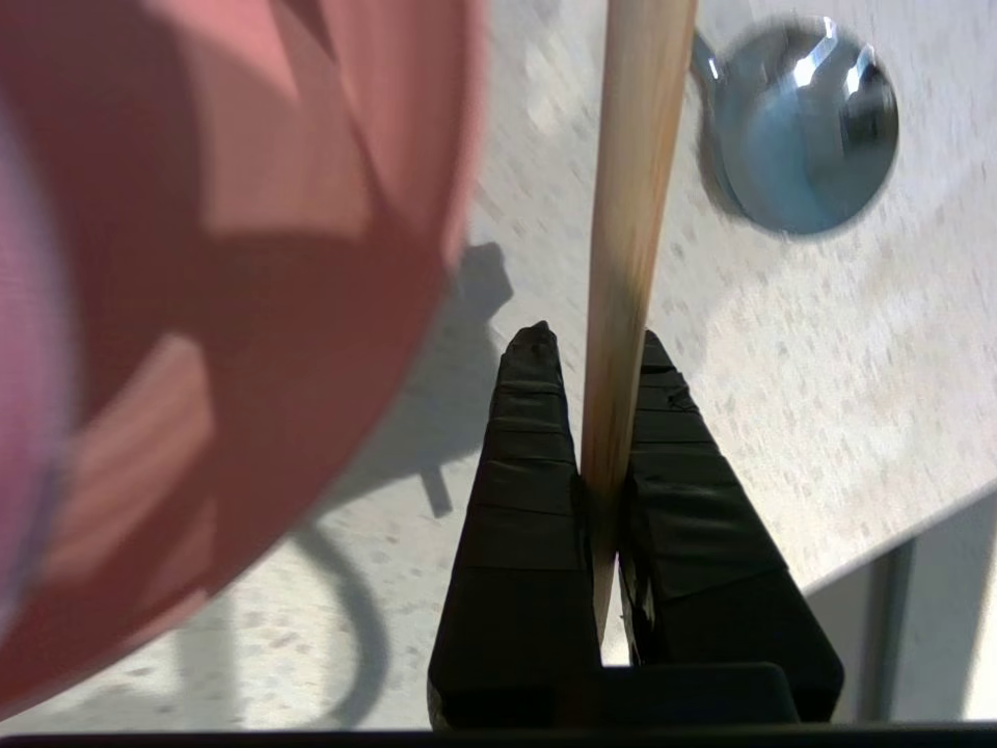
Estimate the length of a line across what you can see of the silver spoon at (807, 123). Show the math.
Physical size: about 5.1 cm
Edge pixels: (709, 141), (896, 108)
Apparent size = sqrt((896 - 709)^2 + (141 - 108)^2) = 190 px
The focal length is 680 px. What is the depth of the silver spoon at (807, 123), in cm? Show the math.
Distance from the camera = focal length * physical size / apparent size = 680 * 5.1 / 190 = 18.3 cm
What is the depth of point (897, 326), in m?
0.233
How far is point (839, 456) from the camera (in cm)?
23.9
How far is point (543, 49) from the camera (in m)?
0.148
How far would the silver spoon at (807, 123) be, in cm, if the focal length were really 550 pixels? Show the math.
Distance from the camera = focal length * physical size / apparent size = 550 * 5.1 / 190 = 14.8 cm
